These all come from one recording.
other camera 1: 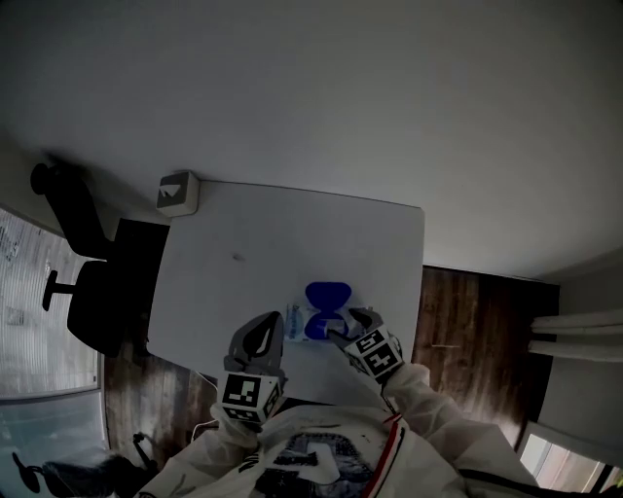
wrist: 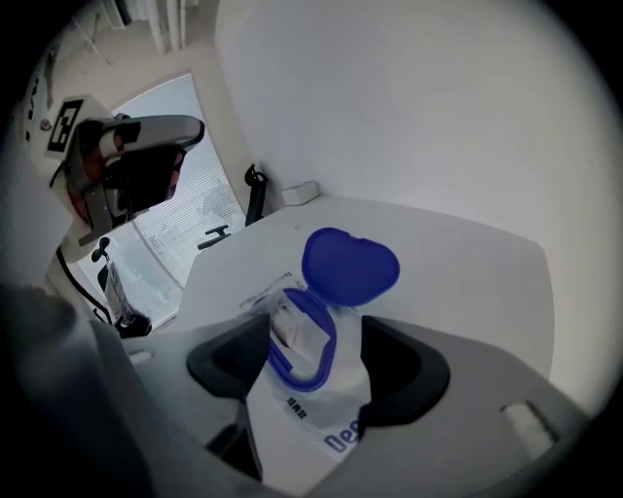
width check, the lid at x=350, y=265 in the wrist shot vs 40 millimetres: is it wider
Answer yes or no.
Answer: yes
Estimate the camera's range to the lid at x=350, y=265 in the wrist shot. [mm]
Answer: approximately 141 millimetres
